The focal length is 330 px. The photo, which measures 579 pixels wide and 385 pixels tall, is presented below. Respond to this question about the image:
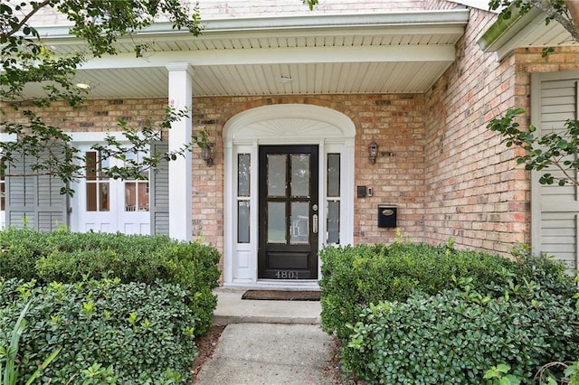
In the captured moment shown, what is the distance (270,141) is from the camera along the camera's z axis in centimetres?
457

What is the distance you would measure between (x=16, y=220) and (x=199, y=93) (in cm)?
309

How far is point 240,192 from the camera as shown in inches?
183

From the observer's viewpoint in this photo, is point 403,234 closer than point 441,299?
No

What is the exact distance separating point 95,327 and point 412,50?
3519 mm

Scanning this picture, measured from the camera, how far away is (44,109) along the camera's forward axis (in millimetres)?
4648

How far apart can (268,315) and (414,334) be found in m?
1.74

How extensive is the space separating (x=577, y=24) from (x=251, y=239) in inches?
153

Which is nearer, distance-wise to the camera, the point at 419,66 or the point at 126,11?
the point at 126,11

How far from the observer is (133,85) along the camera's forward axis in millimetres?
4090

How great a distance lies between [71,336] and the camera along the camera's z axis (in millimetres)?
1955

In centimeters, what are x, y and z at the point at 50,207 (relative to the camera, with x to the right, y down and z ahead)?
(-326, 20, 452)

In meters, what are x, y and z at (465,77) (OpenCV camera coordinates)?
(1.65, -1.08, 3.12)

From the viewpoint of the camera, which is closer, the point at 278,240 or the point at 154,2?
the point at 154,2

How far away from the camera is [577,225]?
2.36 metres

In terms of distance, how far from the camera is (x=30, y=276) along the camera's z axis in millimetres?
2590

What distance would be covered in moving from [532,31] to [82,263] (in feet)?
11.7

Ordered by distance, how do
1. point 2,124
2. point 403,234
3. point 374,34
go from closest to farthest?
point 2,124 < point 374,34 < point 403,234

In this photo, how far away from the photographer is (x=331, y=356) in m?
2.61

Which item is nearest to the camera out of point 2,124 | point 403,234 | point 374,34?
point 2,124

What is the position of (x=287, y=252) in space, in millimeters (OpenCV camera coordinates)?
(-31, 836, 4605)

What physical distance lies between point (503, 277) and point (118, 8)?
9.47ft

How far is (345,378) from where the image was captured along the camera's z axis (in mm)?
2209
